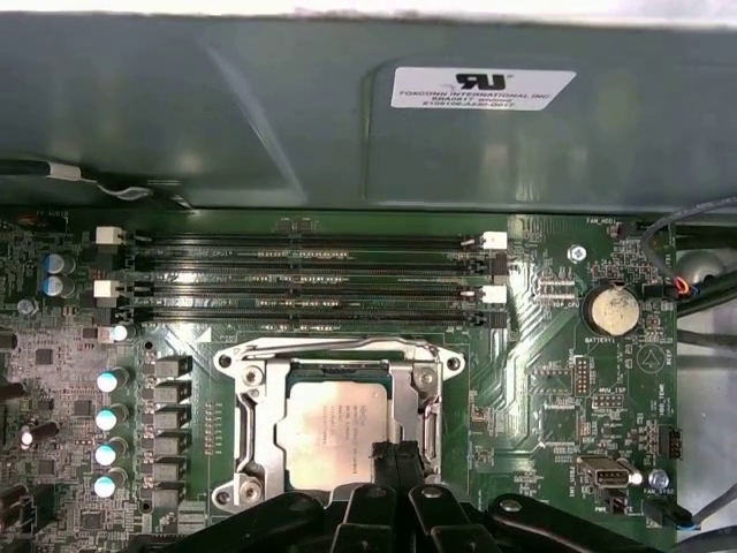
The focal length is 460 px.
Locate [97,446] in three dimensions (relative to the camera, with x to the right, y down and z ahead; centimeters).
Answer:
(-11.0, 6.8, 18.6)

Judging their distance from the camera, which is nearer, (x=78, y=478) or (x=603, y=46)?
(x=603, y=46)

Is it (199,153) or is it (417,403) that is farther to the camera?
(417,403)

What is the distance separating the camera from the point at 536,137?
10.6 cm

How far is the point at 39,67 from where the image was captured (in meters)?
0.080

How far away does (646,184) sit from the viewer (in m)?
0.146

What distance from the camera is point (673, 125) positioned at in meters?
0.096

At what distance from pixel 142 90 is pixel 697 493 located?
0.262 m

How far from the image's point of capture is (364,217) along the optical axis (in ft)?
0.620

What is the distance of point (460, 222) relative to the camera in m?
0.190

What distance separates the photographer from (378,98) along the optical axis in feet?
0.283

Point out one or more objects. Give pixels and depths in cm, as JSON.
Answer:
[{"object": "green motherboard", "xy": [541, 380], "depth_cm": 19.1}]

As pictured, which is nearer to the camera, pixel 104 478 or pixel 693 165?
pixel 693 165

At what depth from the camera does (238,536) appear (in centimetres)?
9.1

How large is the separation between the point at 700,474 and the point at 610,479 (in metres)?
0.063

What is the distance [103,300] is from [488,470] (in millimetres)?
168

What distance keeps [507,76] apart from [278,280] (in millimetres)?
131

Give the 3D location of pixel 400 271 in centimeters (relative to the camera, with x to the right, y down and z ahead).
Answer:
(1.4, -0.4, 18.8)
